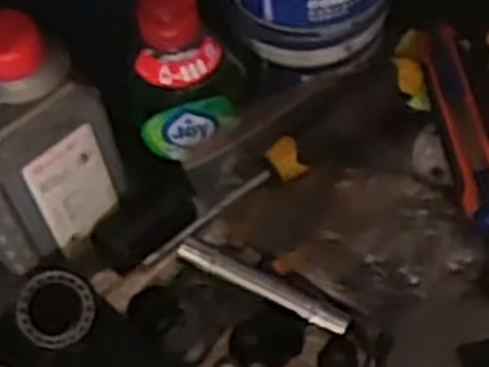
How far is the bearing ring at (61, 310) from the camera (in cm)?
55.7
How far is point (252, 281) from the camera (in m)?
0.567
